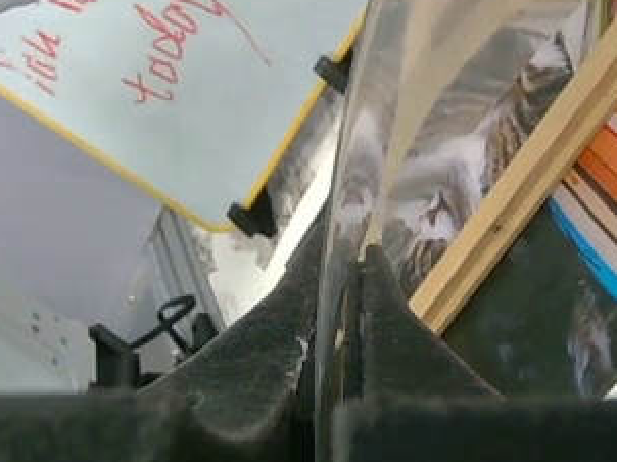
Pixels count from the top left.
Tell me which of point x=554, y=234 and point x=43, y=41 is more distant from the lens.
Point x=43, y=41
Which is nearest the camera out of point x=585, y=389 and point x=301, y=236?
Point x=585, y=389
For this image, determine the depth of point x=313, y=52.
Roughly 58.2 centimetres
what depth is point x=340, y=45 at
Roughly 57.4 centimetres
